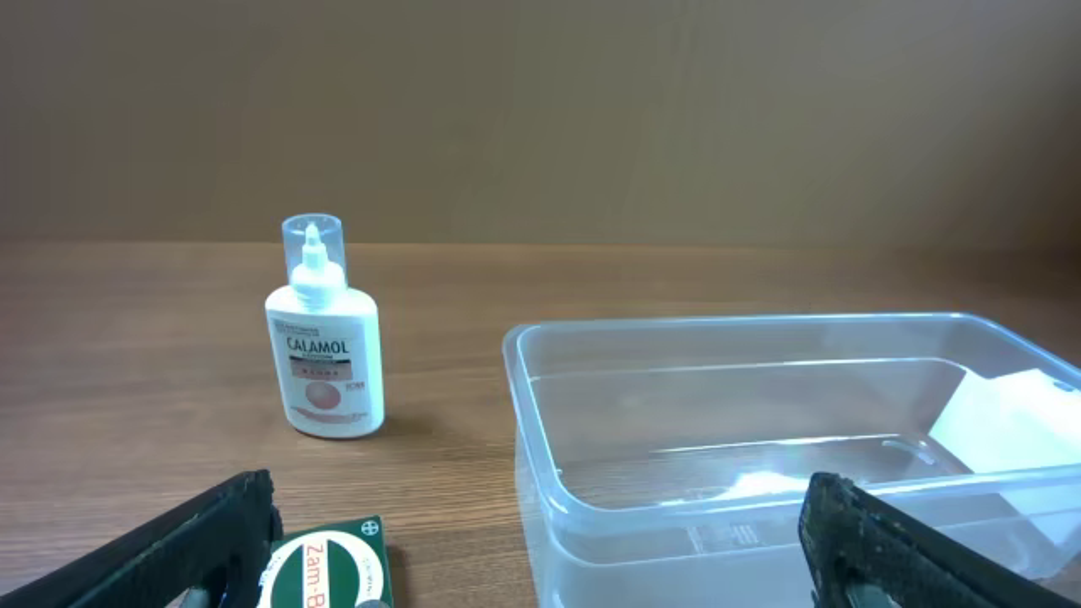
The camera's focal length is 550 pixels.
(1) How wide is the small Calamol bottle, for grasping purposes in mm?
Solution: 61 millimetres
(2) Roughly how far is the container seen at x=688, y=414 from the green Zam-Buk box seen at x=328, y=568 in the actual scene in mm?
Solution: 221 millimetres
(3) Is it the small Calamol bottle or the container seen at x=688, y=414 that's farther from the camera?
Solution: the container
